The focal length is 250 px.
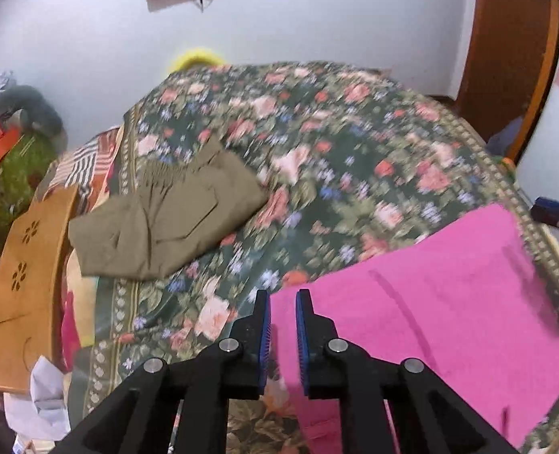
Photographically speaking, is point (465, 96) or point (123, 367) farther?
point (465, 96)

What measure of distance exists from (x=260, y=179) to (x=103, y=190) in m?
0.37

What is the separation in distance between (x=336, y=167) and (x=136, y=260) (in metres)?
0.30

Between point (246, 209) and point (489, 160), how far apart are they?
451 mm

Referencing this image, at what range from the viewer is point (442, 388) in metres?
0.05

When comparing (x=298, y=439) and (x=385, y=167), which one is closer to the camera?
(x=298, y=439)

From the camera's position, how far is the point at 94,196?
1.812 feet

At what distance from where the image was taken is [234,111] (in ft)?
1.51

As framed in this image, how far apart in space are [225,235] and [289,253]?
12.2 centimetres

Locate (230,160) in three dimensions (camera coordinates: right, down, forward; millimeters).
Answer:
(-72, -98, 350)

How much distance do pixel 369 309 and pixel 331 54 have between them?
1.59m

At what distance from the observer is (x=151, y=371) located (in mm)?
60

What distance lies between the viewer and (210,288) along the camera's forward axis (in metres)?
0.27

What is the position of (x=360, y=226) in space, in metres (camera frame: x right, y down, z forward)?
(0.086, -0.001, 0.253)

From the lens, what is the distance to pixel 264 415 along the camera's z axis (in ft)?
0.44

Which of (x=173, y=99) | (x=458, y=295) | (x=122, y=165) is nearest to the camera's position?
(x=458, y=295)

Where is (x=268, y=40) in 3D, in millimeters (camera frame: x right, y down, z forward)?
(-66, -1036, 1083)

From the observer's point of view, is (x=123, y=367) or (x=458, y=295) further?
(x=123, y=367)

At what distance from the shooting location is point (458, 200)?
268 millimetres

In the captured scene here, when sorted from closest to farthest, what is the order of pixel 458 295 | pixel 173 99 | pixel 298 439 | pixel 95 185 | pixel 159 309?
pixel 298 439 → pixel 458 295 → pixel 159 309 → pixel 173 99 → pixel 95 185

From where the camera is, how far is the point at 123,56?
2.808ft

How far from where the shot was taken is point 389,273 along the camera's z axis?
0.642 ft
